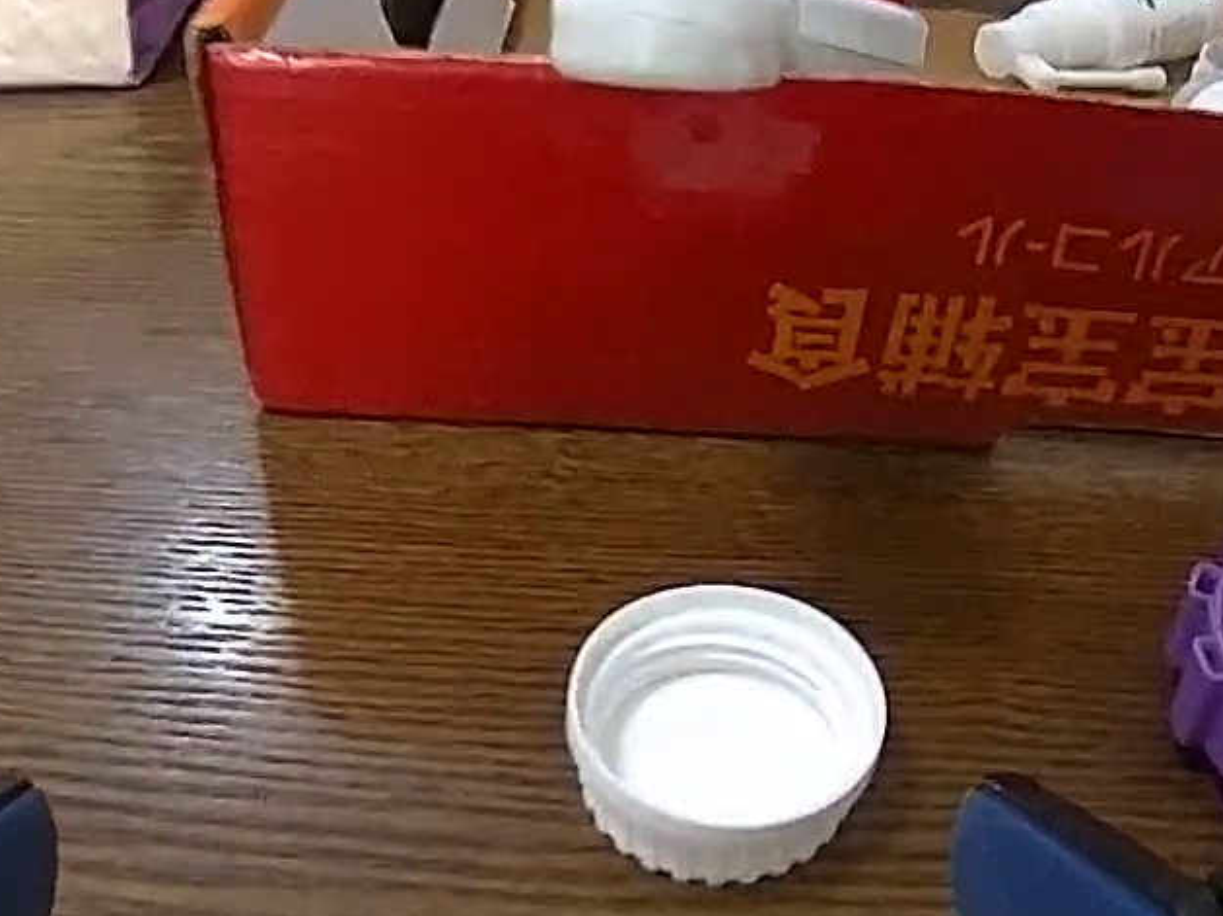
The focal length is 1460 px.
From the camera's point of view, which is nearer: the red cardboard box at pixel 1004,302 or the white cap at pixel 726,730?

the white cap

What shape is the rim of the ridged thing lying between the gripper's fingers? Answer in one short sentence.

Its rim is round.

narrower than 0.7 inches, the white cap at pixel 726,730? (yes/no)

no

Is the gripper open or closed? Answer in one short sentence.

The gripper is open, with its two fingers apart.

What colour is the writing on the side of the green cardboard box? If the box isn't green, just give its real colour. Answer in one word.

Red

